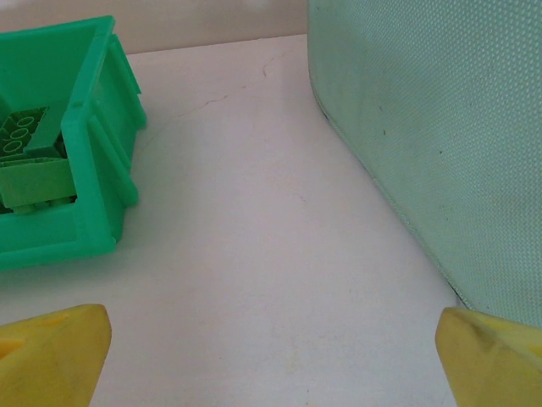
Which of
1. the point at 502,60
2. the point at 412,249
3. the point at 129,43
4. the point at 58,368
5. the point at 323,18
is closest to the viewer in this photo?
the point at 58,368

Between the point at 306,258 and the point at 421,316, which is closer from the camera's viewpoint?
the point at 421,316

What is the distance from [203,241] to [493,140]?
153mm

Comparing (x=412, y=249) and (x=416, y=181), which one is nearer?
(x=416, y=181)

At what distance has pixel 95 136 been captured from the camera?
0.177 metres

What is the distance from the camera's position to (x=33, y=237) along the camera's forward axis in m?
0.169

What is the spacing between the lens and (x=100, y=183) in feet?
0.607

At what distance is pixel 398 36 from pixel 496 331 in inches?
4.75

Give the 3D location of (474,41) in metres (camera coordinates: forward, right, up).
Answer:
(0.106, 0.066, 0.052)

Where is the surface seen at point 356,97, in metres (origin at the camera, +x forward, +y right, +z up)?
(0.194, 0.051, 0.062)

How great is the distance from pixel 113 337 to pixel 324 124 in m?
0.203

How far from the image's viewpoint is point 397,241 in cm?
18.8

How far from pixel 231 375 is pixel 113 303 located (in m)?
0.078

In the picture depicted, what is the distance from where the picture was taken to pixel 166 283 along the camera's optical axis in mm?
186

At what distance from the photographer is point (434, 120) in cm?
13.6

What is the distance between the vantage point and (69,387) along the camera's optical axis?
0.077m

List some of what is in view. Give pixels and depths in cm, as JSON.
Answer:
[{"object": "green bin", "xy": [93, 170], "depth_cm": 16.7}, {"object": "large mint-green case", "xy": [440, 127], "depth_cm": 13.3}]

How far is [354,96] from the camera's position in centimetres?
19.7
